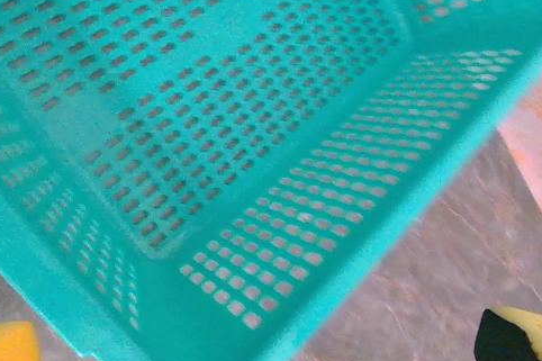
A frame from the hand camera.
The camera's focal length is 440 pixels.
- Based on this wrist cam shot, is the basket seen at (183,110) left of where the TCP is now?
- Yes.
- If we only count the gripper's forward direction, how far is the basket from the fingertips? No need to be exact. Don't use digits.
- Twenty centimetres.
